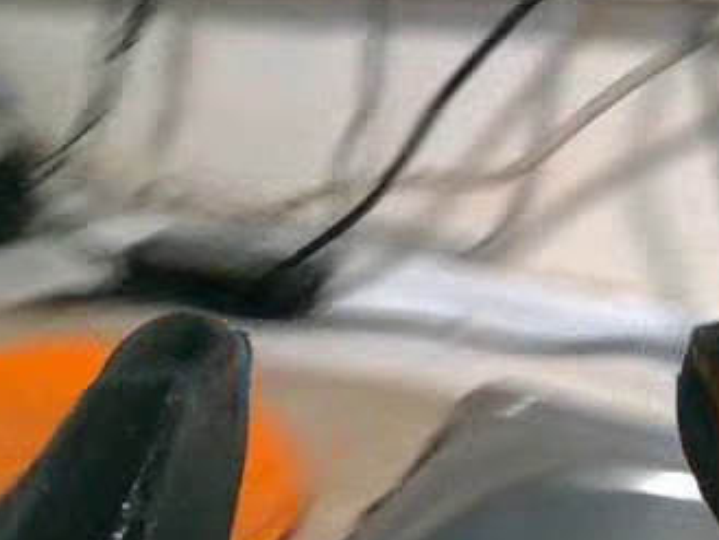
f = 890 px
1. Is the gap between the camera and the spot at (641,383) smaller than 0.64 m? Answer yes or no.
Yes.
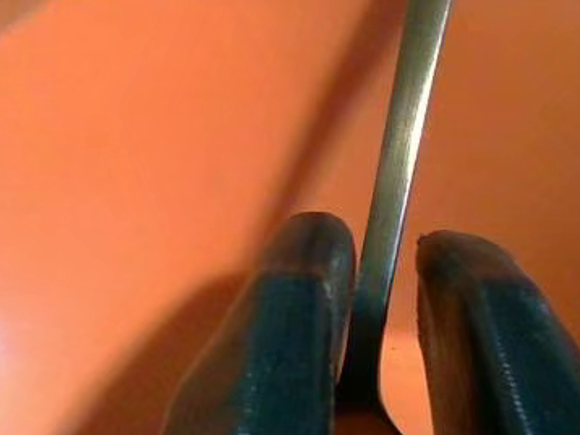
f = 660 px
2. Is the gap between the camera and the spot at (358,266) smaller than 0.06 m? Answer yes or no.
No.
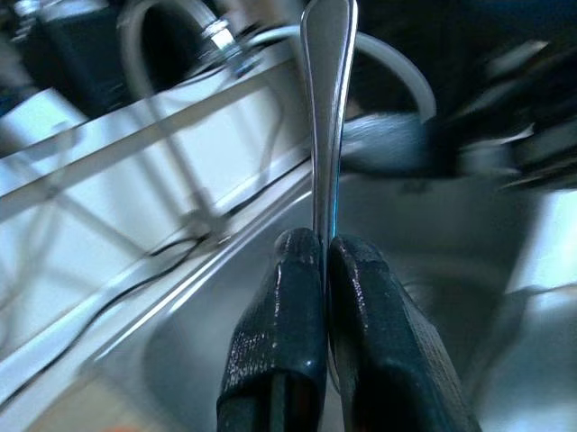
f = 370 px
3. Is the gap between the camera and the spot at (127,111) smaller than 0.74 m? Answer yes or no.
Yes.
